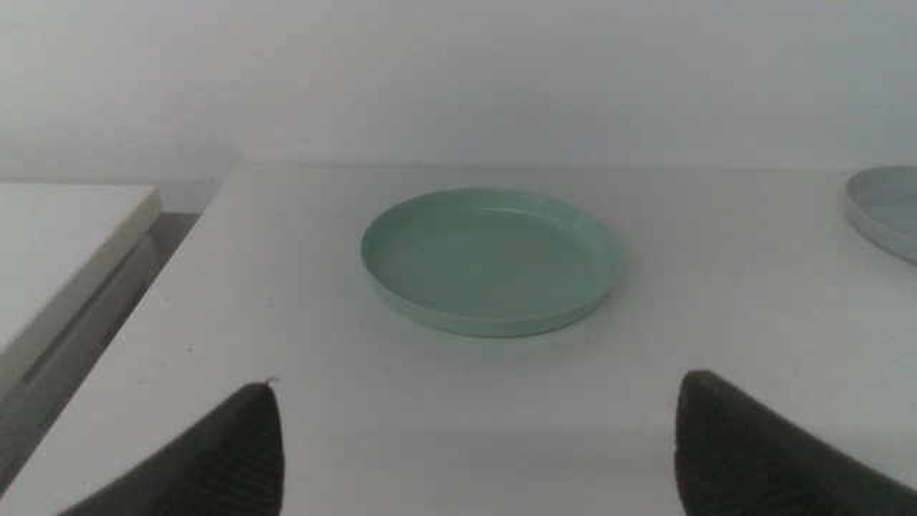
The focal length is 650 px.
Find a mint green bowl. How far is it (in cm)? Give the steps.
Location: (495, 263)
Opposite edges: (364, 262), (622, 262)
Span in pixels = 622 - 364 = 258 px
True span ≈ 18.3 cm
Distance from the camera = focal length · true span / span in pixels = 650 · 18.3 / 258 = 46.1 cm
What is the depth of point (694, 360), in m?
0.389
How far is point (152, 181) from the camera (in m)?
0.642
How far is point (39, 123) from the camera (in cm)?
60.7
